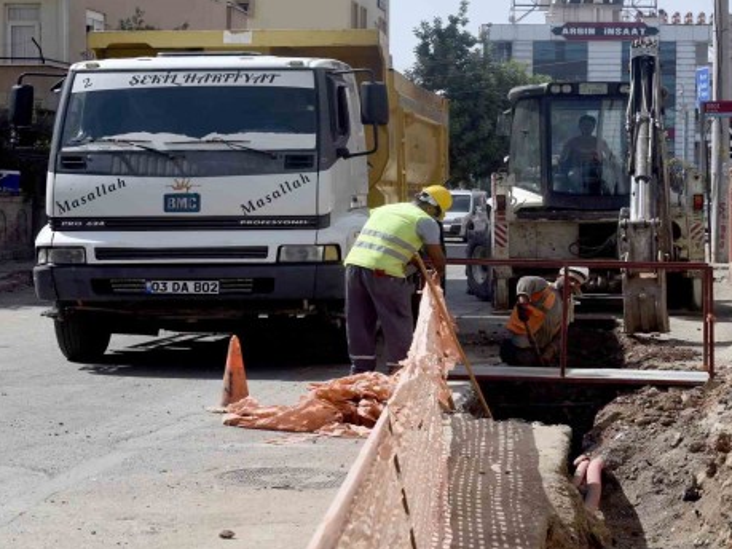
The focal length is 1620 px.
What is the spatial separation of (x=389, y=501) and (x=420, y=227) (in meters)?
6.82

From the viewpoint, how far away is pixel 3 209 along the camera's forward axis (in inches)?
1260

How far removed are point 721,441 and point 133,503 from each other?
12.4 ft

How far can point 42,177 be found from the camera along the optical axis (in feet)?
108

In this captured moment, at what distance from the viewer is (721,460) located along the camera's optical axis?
9626 millimetres

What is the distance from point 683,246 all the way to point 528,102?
3107mm

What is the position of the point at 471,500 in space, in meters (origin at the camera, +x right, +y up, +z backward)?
(0.53, -1.14, -8.18)

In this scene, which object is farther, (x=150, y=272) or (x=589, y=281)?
(x=589, y=281)

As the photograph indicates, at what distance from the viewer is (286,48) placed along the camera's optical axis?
15640 millimetres

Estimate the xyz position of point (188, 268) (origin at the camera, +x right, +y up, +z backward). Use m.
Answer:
(-1.45, 0.05, -13.28)

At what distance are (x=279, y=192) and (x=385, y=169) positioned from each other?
2681 mm

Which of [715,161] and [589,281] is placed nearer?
[589,281]

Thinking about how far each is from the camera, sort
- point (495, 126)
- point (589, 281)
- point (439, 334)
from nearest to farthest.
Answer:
point (439, 334), point (589, 281), point (495, 126)

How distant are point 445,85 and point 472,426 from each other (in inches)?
2033

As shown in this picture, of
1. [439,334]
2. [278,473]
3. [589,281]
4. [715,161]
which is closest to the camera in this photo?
[278,473]

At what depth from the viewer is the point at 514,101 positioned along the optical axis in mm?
22380

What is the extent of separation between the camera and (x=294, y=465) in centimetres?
908

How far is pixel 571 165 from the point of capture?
2155 cm

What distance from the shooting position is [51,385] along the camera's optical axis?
12.8 metres

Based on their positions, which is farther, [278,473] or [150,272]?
[150,272]

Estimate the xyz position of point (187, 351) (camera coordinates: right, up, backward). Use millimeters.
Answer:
(-1733, -750, -15683)

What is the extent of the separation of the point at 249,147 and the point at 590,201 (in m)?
8.80

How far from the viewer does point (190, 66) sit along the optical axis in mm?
13871
